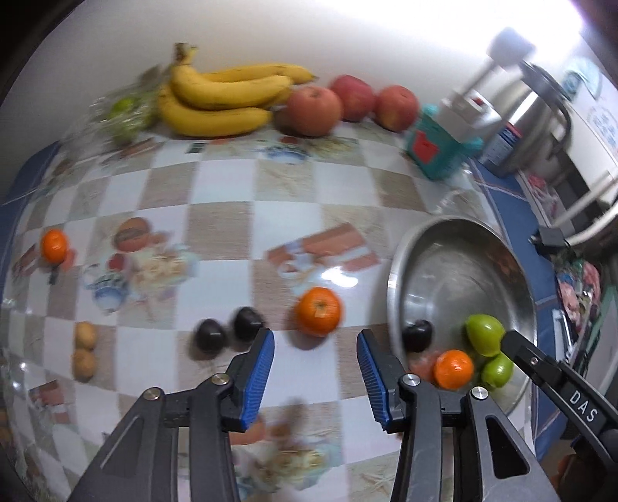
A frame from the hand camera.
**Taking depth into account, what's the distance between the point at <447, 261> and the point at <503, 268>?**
It's about 9.4 centimeters.

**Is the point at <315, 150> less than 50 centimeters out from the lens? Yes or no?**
Yes.

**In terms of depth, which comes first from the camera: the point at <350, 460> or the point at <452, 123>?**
Going with the point at <350, 460>.

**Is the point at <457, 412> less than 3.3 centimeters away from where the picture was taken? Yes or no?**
No.

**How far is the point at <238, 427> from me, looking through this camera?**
It's about 6.1 centimeters away.

